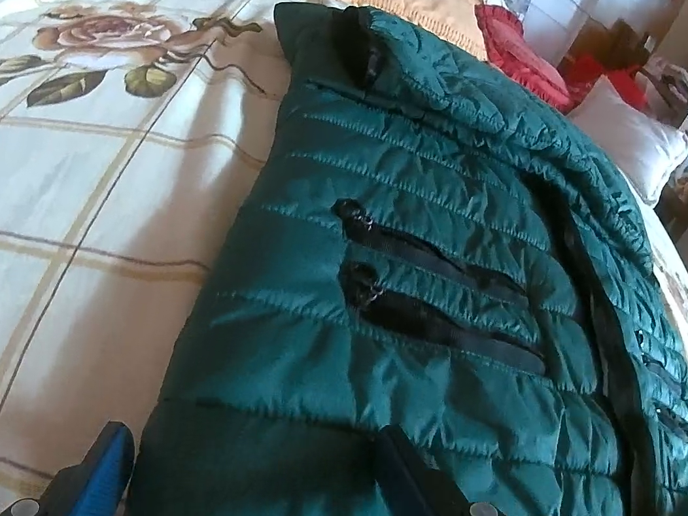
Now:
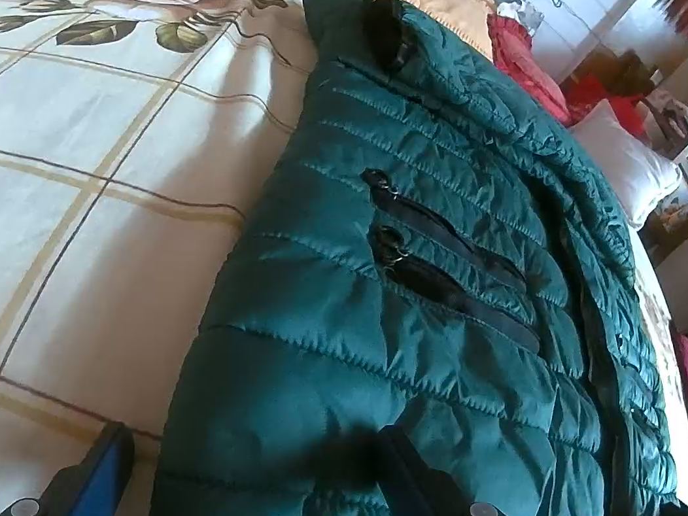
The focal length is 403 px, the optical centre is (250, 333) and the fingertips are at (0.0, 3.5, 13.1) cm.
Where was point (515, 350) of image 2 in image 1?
[511, 379]
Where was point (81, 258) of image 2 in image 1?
[53, 331]
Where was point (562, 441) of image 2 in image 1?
[570, 469]
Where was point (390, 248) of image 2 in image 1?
[363, 287]
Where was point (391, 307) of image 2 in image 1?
[361, 355]
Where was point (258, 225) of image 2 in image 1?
[214, 285]
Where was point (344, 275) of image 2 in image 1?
[307, 327]
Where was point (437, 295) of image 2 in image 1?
[418, 331]
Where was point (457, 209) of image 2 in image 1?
[445, 227]
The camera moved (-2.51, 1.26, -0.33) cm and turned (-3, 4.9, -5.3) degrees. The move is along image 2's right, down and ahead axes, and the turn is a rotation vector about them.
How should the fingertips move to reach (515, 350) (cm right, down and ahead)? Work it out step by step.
Same point in image 1: (511, 379)
Lens distortion: too large to triangulate
Depth ≈ 14.9 cm
Right of the camera ≈ 11.6 cm
Down from the camera ≈ 0.8 cm
Offset = (right, down, depth) − fingertips = (11.6, 0.8, 14.9) − (0.0, 3.5, 13.1) = (11.6, -2.7, 1.8) cm
Between the fingers? no
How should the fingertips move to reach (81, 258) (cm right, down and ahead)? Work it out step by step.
Same point in image 1: (53, 331)
Lens distortion: too large to triangulate
Depth ≈ 14.1 cm
Right of the camera ≈ -6.4 cm
Down from the camera ≈ -2.9 cm
Offset = (right, down, depth) − fingertips = (-6.4, -2.9, 14.1) − (0.0, 3.5, 13.1) = (-6.4, -6.4, 1.0) cm
Between the fingers? no
